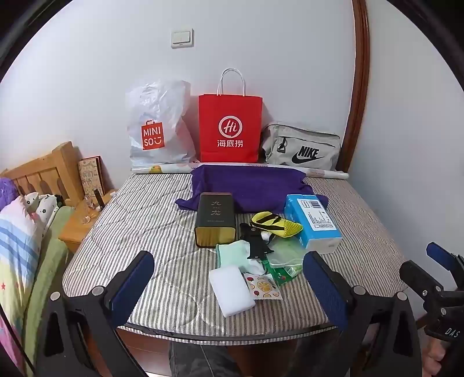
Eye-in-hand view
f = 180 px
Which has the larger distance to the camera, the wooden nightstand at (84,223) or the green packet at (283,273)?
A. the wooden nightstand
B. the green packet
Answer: A
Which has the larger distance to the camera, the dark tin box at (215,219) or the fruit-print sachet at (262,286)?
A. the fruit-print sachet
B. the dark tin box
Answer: B
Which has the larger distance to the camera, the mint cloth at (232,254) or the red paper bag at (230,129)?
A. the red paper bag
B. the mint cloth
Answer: A
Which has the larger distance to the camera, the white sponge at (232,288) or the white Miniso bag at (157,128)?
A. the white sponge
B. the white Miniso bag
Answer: B
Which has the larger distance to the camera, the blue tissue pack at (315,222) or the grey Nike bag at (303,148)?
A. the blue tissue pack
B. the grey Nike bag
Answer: B
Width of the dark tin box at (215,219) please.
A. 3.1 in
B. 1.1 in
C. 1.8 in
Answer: A
